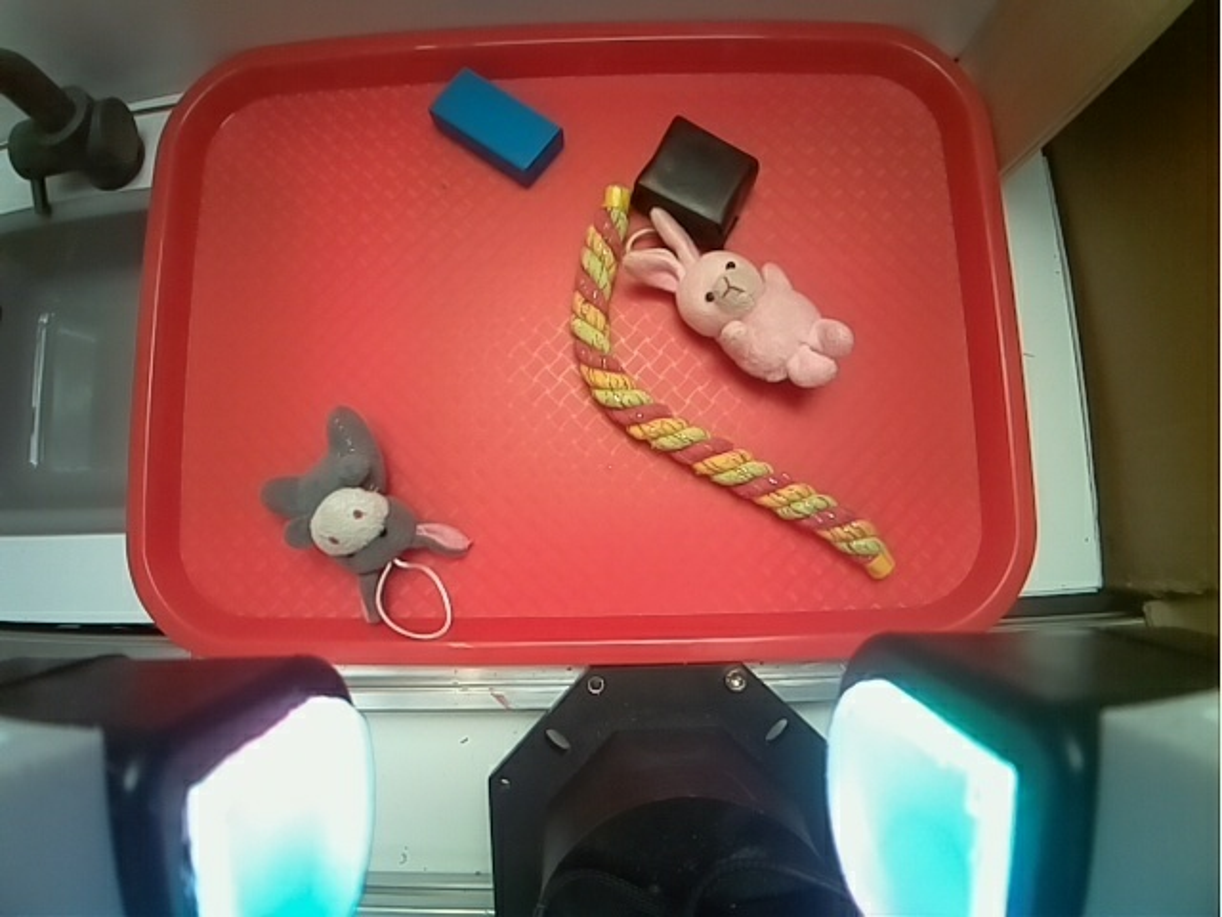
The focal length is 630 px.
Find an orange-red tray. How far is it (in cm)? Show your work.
Pixel: (802, 593)
Edge pixels: (140, 355), (1014, 335)
Apparent span = sqrt((1014 - 140)^2 + (355 - 335)^2) = 874 px
Physical span ≈ 42.1 cm
Distance from the camera = focal length * physical span / apparent span = 630 * 42.1 / 874 = 30.3 cm
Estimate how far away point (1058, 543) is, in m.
0.294
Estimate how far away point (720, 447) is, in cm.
28.9
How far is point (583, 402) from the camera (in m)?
0.300
